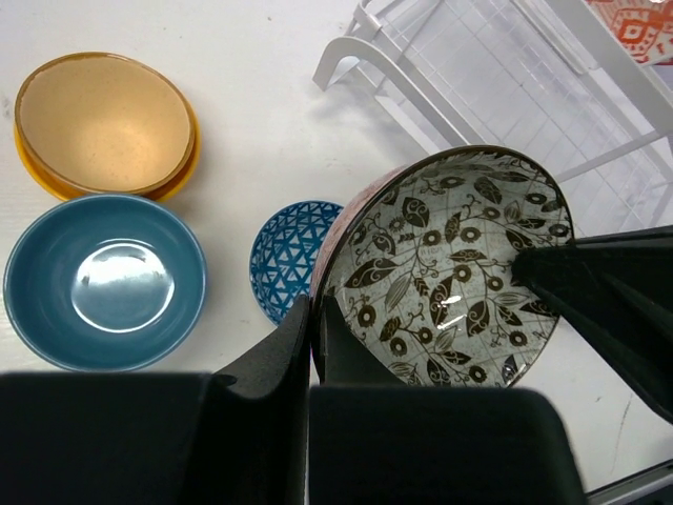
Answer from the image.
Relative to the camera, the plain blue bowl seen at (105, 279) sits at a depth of 0.292 m.
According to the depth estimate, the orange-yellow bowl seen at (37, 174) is 0.286 m from the camera.
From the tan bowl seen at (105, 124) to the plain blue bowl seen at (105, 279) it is 0.133 m.
